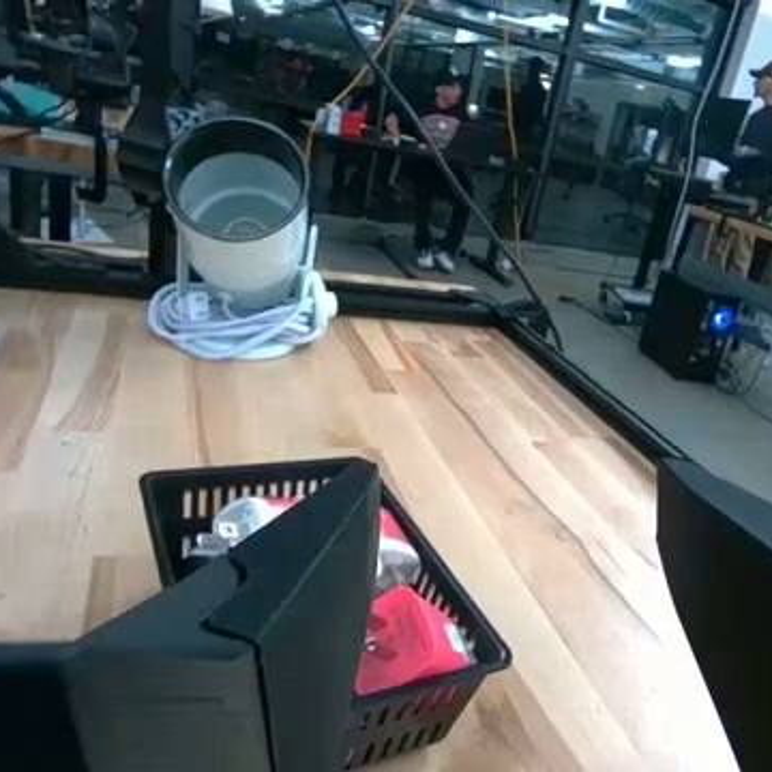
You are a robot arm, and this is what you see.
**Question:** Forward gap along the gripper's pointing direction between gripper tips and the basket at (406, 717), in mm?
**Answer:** 99 mm.

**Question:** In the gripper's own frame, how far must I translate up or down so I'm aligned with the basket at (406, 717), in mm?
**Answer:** Down by 147 mm.

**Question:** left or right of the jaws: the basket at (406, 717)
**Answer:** Left.

